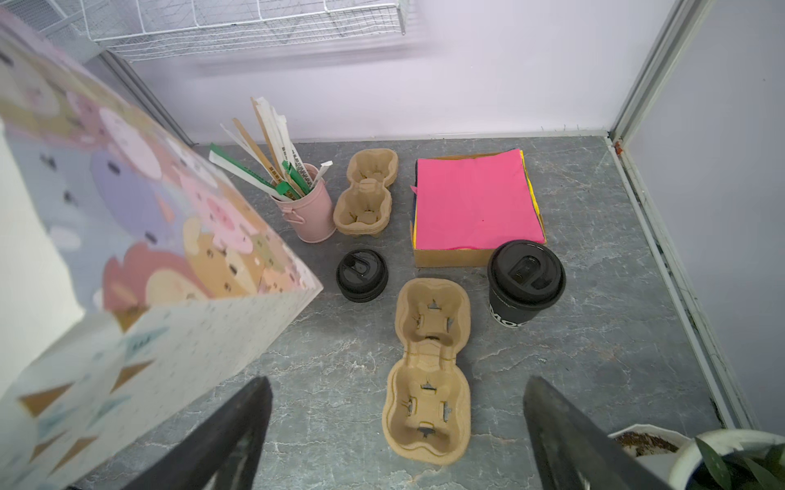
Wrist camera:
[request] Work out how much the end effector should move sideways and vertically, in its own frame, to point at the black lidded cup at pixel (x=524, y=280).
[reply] In gripper coordinates, pointing the fingers straight at the black lidded cup at pixel (x=524, y=280) calls for a shift of 6.0 inches to the right and 4.0 inches down.
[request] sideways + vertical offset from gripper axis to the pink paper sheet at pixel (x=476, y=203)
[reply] Aligning the claw with the pink paper sheet at pixel (x=476, y=203) in the gripper frame takes 5.7 inches to the right and 3.2 inches down.
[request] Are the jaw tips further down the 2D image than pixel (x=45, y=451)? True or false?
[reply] False.
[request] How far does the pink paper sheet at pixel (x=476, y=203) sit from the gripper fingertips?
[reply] 17.4 inches from the fingertips.
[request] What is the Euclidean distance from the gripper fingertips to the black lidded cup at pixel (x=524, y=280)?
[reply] I'd put it at 11.1 inches.
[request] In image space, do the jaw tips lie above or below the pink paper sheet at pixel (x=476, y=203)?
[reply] In the 2D image, the jaw tips are below the pink paper sheet at pixel (x=476, y=203).
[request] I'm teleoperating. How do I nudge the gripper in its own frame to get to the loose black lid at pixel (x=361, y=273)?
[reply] Measured from the fingertips in the gripper's own frame, the loose black lid at pixel (x=361, y=273) lies 2.4 inches to the left, 6.8 inches down and 13.1 inches forward.
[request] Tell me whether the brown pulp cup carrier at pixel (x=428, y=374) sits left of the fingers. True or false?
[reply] False
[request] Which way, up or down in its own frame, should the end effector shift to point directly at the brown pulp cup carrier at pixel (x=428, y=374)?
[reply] In the tool frame, the vertical direction toward the brown pulp cup carrier at pixel (x=428, y=374) is down.
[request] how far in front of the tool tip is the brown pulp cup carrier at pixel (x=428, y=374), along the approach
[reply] I'd say 7.6 inches.
